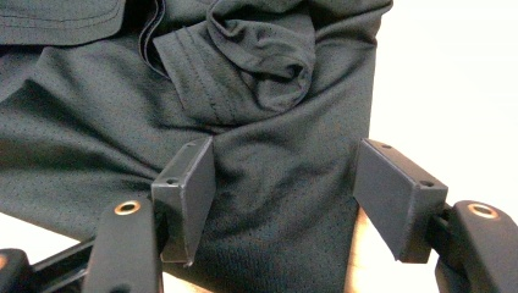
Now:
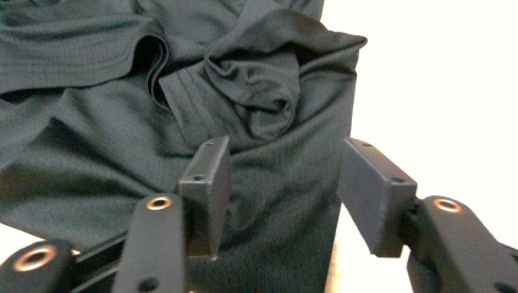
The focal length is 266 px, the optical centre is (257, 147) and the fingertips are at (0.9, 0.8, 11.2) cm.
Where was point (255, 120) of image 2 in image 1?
[264, 90]
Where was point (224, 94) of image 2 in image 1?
[228, 59]
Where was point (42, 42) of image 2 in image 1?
out of view
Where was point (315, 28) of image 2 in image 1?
out of view
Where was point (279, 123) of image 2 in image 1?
[291, 94]
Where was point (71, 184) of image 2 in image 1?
[49, 156]
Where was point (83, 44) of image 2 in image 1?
out of view
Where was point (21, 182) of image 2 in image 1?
out of view
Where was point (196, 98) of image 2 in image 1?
[196, 61]
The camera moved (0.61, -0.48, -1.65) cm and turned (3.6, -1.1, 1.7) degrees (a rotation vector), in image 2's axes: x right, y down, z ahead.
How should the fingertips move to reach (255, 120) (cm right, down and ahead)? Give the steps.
Same point in image 1: (264, 90)
Lens distortion: small
With the camera's turn undone = (264, 90) rotated by (-3.6, 1.1, -1.7) degrees = (268, 107)
Disparity in x = 268 - 255 = 13 px
Pixels from centre = 268 - 257 = 11 px
Depth = (focal length · move right - pixels from centre · move ahead) / disparity = (266 · 0.61 - 11 · (-1.65)) / 13 = (162.26 - (-18.15)) / 13 = 180.41 / 13 = 13.9 cm
Right of the camera = (x - centre x) · depth / focal length = (255 - 257) · 13.9 / 266 = -0.1 cm
Down from the camera = (y - centre y) · depth / focal length = (120 - 147) · 13.9 / 266 = -1.4 cm
From the fingertips = (right, down, depth) - fingertips = (-0.1, -1.4, 13.9) - (0.9, 0.8, 11.2) = (-1.0, -2.2, 2.7) cm
Between the fingers? no
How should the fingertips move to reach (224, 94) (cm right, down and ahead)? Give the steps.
Same point in image 1: (228, 59)
Lens distortion: small
With the camera's turn undone = (228, 59) rotated by (-3.6, 1.1, -1.7) degrees = (231, 78)
Disparity in y = 78 - 94 = -16 px
Pixels from centre = 78 - 147 = -69 px
Depth = (focal length · move down - pixels from centre · move ahead) / disparity = (266 · (-0.48) - (-69) · (-1.65)) / (-16) = (-127.68 - 113.85) / (-16) = -241.53 / (-16) = 15.1 cm
Right of the camera = (x - centre x) · depth / focal length = (224 - 257) · 15.1 / 266 = -1.9 cm
Down from the camera = (y - centre y) · depth / focal length = (94 - 147) · 15.1 / 266 = -3.0 cm
From the fingertips = (right, down, depth) - fingertips = (-1.9, -3.0, 15.1) - (0.9, 0.8, 11.2) = (-2.8, -3.8, 3.9) cm
Between the fingers? no
